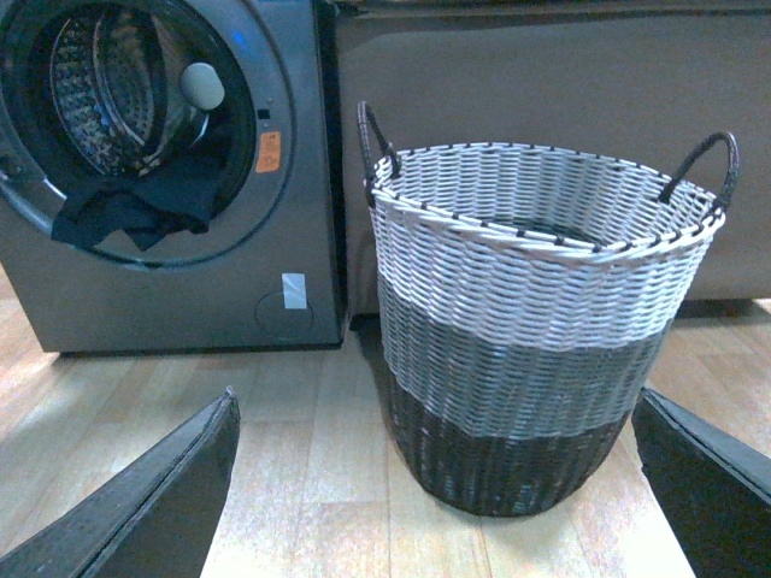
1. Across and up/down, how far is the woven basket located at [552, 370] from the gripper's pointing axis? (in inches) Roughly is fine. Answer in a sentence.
The sideways and vertical offset from the gripper's axis to the woven basket located at [552, 370] is 6 in to the right and 10 in down.
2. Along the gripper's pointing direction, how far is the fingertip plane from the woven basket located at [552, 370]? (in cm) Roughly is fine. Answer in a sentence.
Counting only the direction the gripper points, the woven basket located at [552, 370] is ahead of the jaw tips by 31 cm.
